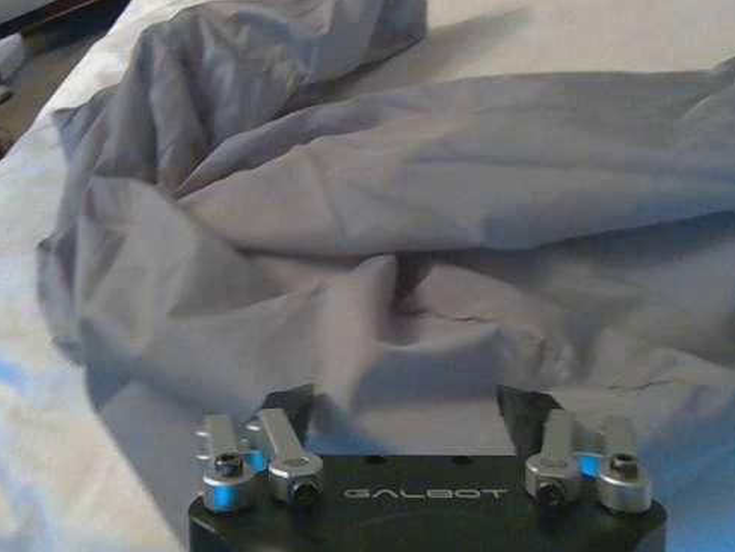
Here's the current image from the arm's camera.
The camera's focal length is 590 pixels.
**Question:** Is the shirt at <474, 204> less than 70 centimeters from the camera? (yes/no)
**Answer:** Yes.

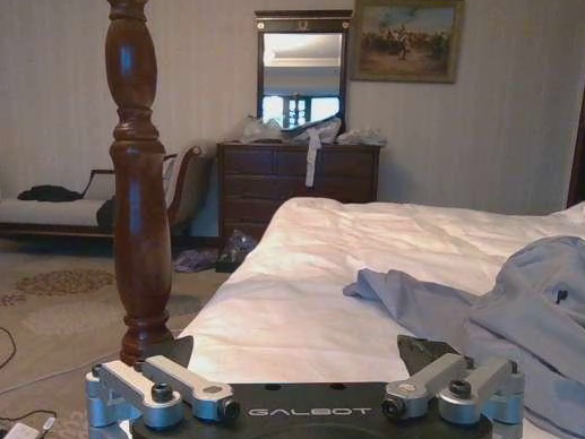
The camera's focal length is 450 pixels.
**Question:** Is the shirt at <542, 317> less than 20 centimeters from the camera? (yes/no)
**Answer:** No.

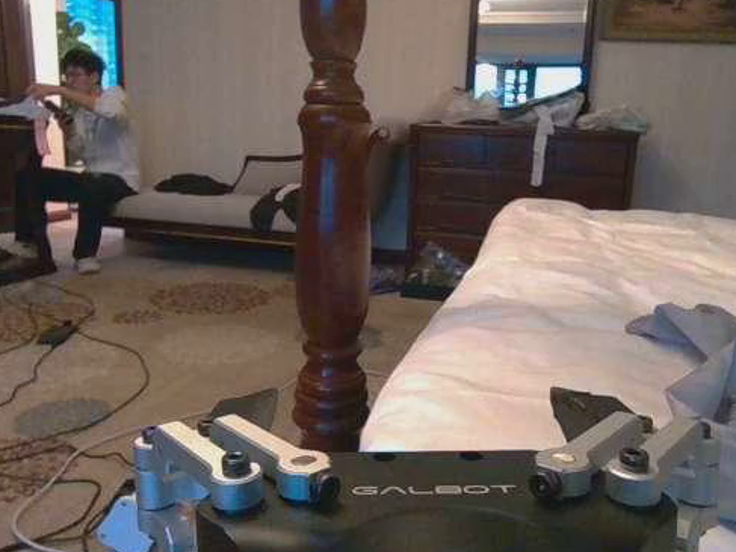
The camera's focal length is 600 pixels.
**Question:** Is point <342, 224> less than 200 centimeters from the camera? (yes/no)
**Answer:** Yes.

